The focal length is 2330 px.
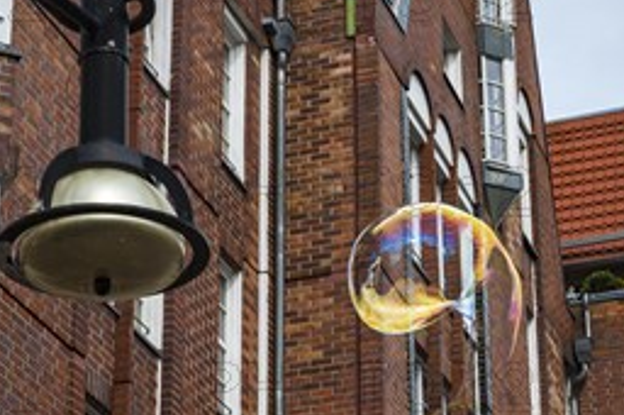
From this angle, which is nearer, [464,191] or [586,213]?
[464,191]

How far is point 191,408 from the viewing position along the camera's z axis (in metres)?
22.2

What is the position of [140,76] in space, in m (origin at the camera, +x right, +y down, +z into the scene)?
(-1.64, -1.25, 22.50)

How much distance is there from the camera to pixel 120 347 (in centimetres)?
2118

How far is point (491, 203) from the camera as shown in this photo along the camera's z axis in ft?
106

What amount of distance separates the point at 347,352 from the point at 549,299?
33.9 ft

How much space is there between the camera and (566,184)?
42.3m

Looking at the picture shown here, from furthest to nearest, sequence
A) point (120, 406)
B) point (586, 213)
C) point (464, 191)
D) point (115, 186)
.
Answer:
point (586, 213), point (464, 191), point (120, 406), point (115, 186)

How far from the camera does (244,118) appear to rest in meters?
25.8

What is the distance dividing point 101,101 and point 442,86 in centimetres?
2247

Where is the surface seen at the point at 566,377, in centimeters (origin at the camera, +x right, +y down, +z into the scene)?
(401, 267, 3654)

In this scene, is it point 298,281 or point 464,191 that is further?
point 464,191

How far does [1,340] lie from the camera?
18.8 metres

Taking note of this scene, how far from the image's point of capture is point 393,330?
2289 centimetres

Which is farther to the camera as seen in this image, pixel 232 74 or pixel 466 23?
pixel 466 23

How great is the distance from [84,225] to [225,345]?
642 inches

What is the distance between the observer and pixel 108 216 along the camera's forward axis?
8004 millimetres

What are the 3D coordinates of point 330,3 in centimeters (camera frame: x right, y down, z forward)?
(22, -239, 2745)

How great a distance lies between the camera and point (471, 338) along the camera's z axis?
98.5 feet

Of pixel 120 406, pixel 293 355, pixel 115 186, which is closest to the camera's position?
pixel 115 186

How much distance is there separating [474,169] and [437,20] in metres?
2.15

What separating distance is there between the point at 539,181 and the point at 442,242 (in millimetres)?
10736

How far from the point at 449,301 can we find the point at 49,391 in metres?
6.73
